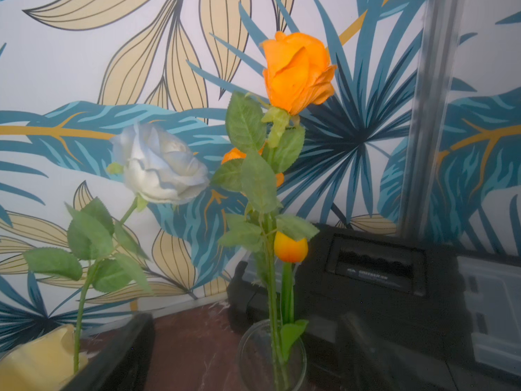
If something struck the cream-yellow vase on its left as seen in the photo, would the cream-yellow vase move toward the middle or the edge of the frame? the middle
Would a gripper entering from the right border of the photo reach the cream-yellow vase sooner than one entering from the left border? no
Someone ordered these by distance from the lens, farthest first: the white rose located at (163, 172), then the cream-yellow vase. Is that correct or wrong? wrong
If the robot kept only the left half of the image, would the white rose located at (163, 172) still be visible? yes
